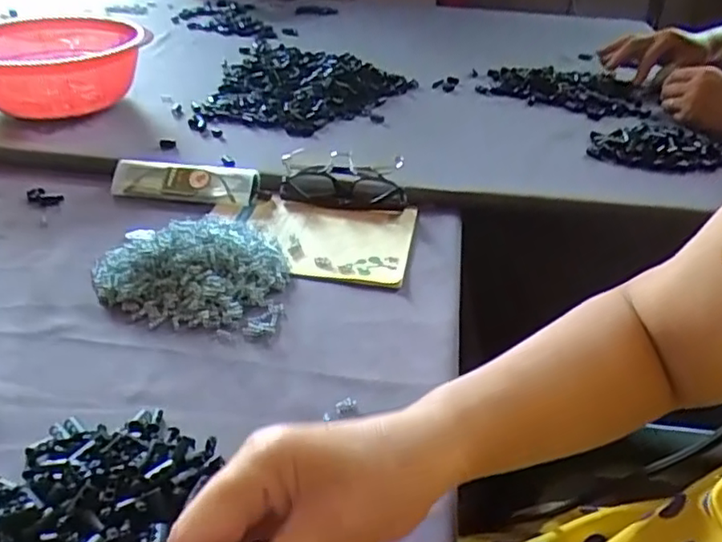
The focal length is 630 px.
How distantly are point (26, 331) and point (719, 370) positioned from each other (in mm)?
495

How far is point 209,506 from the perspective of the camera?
0.245 m

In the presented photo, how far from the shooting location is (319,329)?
0.518m

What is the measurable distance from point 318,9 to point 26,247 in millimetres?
1021

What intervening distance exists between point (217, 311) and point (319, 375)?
11.0 centimetres

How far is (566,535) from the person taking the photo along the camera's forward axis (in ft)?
1.324

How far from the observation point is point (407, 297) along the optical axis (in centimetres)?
55.2

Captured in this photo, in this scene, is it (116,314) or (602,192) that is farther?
(602,192)

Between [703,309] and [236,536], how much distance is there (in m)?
0.270

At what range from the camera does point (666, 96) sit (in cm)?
88.0

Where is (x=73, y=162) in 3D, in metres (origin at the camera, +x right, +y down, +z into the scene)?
(-0.343, -0.130, 0.754)

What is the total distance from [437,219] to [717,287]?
0.351 m

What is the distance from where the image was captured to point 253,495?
24.6 centimetres

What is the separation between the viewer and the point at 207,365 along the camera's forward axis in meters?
0.476

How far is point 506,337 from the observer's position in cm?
76.4

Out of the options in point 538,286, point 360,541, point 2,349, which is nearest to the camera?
point 360,541

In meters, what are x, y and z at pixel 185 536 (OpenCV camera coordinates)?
(-0.067, 0.101, 0.241)

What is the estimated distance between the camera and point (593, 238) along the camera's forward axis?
2.431 ft

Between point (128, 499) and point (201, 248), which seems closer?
point (128, 499)

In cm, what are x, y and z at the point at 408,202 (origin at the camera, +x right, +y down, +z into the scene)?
(5.1, -7.3, 67.4)

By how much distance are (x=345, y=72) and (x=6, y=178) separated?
46.1 centimetres

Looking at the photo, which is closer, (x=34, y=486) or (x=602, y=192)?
(x=34, y=486)

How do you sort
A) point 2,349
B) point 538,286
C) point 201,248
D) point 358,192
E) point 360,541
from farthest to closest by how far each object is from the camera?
point 538,286 → point 358,192 → point 201,248 → point 2,349 → point 360,541
